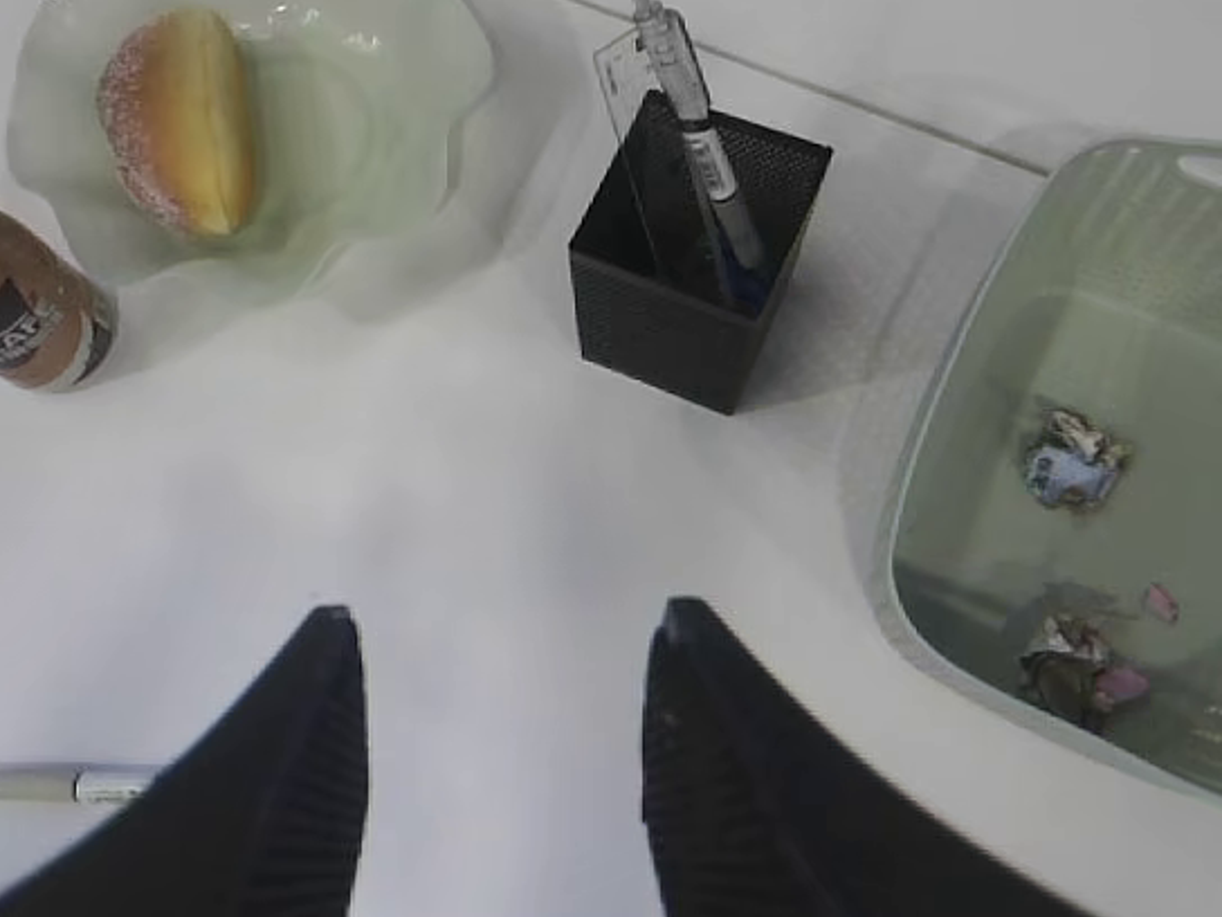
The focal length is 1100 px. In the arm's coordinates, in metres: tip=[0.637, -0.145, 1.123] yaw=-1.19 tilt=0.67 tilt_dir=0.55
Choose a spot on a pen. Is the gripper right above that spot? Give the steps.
Pen: pixel (699, 122)
Spot straight below the gripper: (591, 652)
Error right in the image ≈ 0.047 m
Error up in the image ≈ 0.184 m
Image right, in the arm's axes = (cos(yaw), sin(yaw)) = (cos(-1.19), sin(-1.19)) = (0.372, -0.928)
Image up, in the arm's axes = (-sin(yaw), cos(yaw)) = (0.928, 0.372)
Move = error right · image right + error up · image up = 0.047 · (0.372, -0.928) + 0.184 · (0.928, 0.372) = (0.188, 0.025) m
New position = tip + move = (0.637, -0.145) + (0.188, 0.025) = (0.825, -0.120) m
Length of the move = √(0.188² + 0.025²) = 0.190 m
Lined up (within 0.02 m)? 0.190 ≥ 0.02, so no
